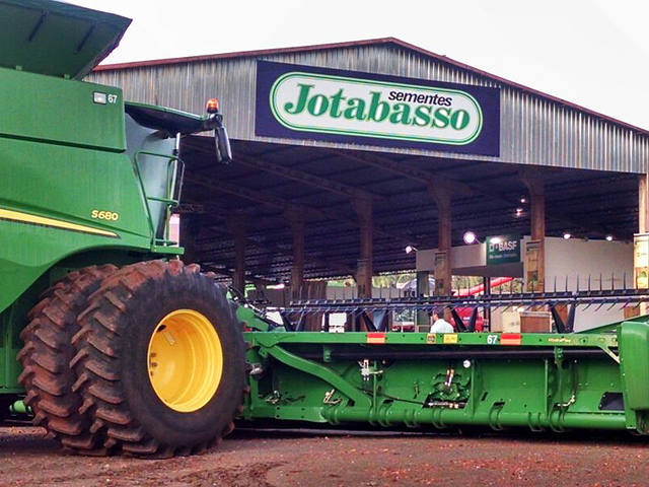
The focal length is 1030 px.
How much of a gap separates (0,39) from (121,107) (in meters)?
1.13

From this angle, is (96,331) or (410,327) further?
(410,327)

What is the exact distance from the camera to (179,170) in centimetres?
954

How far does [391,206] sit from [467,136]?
1056 centimetres

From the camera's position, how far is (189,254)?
38.1 meters

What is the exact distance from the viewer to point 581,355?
30.1ft

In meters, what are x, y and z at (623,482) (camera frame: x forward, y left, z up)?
(6.79, -1.98, -1.58)

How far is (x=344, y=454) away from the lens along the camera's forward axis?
8383 millimetres

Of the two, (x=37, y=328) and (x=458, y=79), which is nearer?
(x=37, y=328)

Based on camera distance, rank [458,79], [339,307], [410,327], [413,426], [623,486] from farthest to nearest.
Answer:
[458,79]
[410,327]
[339,307]
[413,426]
[623,486]

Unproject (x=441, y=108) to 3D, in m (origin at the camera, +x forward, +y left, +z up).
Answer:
(25.97, -2.97, 3.43)

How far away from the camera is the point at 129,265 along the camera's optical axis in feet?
28.2

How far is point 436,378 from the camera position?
9.82 m

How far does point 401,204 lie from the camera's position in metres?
36.2

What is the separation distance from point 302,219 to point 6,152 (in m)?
29.3

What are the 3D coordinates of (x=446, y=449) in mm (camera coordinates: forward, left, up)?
(8594, -1024, -1729)

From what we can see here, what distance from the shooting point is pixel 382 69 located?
25.2 meters

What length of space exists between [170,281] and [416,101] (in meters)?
18.0

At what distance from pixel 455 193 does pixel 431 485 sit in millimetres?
26573

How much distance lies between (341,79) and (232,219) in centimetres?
1588

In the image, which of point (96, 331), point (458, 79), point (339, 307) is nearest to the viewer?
point (96, 331)

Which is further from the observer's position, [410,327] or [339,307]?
[410,327]

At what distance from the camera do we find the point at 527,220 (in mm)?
38781
